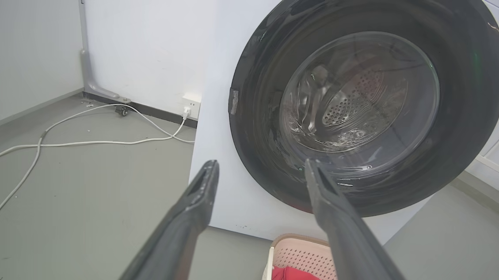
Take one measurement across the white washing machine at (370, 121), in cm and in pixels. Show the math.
Real span ~ 57.8 cm
Opposite edges: (199, 121), (496, 121)
Span in the image = 496 - 199 = 297 px
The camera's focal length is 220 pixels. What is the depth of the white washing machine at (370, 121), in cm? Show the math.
Distance = focal length * real span / span in the image = 220 * 57.8 / 297 = 42.8 cm
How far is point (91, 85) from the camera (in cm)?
104.2
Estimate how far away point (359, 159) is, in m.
0.527
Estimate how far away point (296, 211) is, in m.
0.610
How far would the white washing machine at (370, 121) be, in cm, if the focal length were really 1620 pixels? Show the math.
Distance = focal length * real span / span in the image = 1620 * 57.8 / 297 = 315.3 cm
